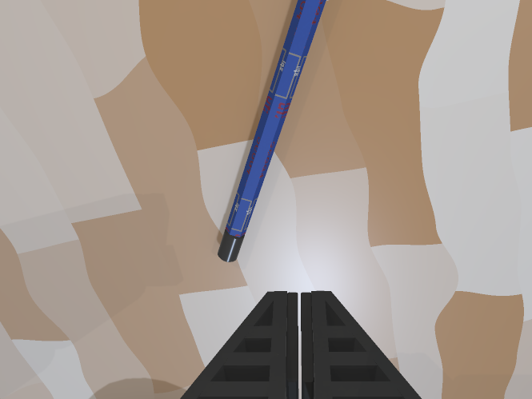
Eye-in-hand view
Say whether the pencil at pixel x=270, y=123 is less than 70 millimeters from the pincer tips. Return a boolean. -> False
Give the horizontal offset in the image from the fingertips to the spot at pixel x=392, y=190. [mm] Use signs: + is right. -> +41
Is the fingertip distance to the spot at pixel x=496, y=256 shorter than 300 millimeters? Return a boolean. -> True
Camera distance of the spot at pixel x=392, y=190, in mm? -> 204
